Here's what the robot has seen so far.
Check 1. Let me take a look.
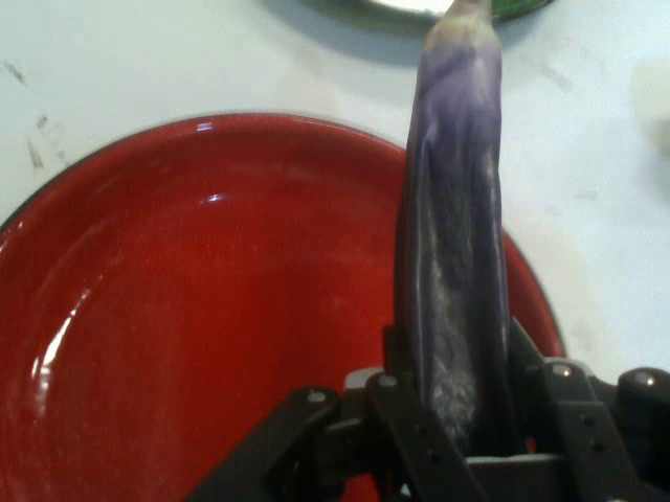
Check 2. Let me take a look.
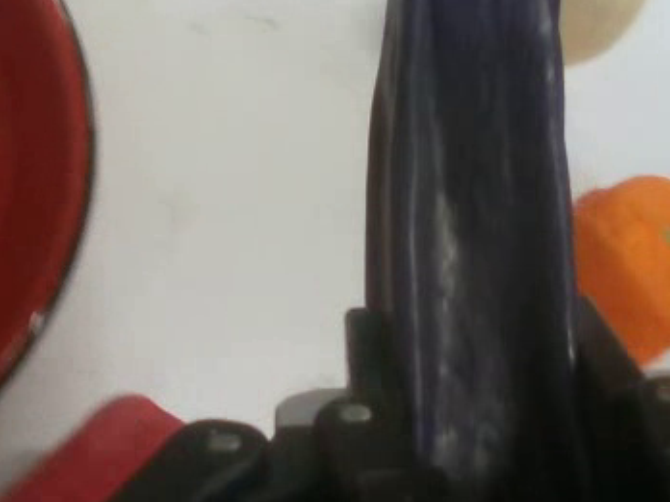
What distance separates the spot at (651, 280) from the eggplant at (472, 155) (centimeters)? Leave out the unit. 22
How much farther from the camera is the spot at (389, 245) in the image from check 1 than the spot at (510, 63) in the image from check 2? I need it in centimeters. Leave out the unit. 14
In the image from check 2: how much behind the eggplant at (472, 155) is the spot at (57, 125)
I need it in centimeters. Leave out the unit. 17
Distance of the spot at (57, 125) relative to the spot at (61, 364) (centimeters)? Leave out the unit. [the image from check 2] 7
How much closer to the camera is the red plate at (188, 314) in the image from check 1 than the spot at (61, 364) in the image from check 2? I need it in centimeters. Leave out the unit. 6
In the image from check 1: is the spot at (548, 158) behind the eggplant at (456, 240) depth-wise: Yes
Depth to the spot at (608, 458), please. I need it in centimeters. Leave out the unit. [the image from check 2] 15
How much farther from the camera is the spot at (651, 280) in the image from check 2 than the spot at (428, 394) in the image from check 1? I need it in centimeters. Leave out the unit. 22
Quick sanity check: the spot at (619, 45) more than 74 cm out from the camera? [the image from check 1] No
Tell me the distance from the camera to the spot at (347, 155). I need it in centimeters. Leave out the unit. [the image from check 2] 41
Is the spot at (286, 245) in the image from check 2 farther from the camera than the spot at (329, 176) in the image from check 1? Yes
